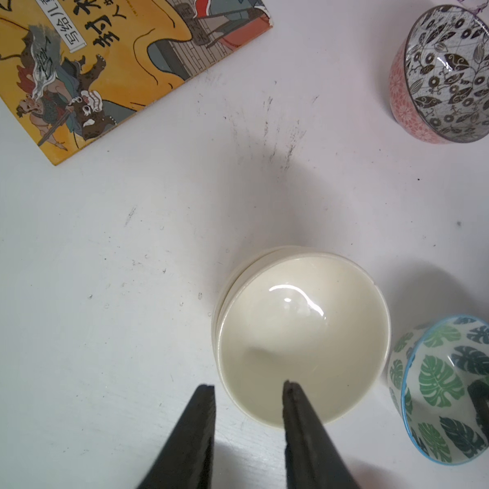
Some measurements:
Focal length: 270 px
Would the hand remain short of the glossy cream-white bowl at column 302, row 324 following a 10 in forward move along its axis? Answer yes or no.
no
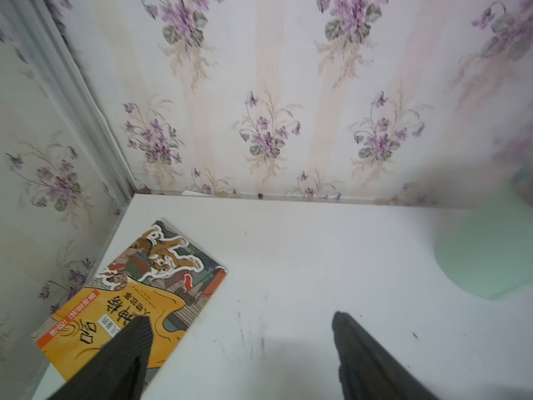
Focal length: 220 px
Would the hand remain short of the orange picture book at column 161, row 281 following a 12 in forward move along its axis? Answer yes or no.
no
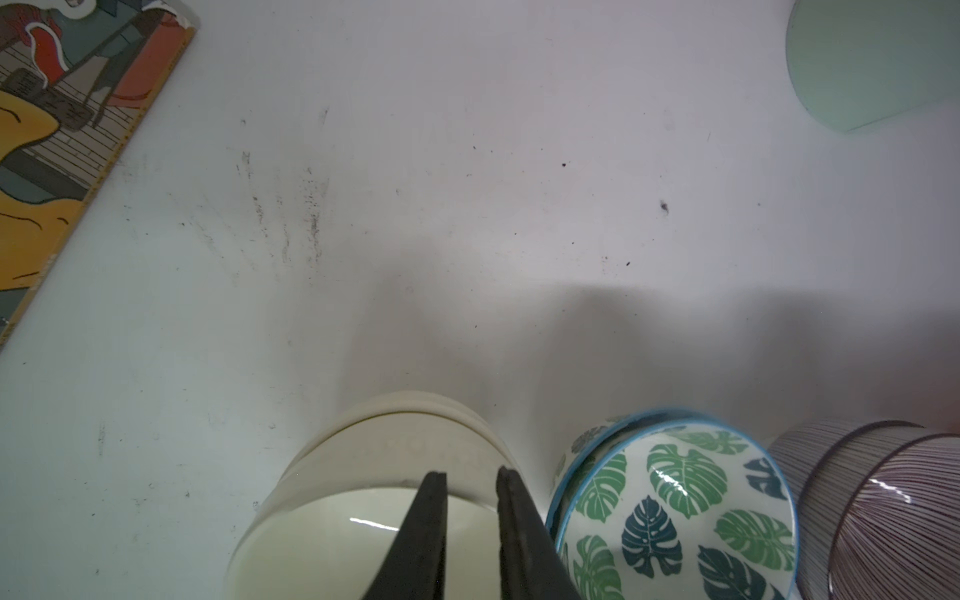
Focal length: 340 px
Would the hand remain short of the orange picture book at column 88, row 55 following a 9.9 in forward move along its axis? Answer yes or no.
no
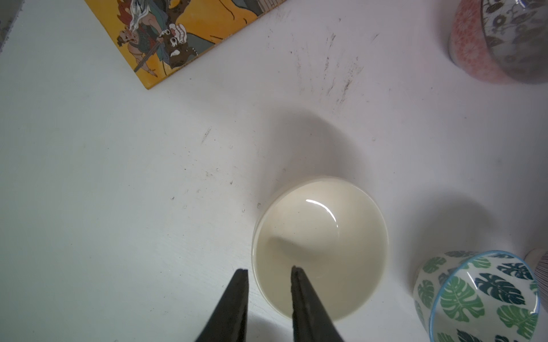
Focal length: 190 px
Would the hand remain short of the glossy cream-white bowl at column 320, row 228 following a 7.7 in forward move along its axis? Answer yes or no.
no
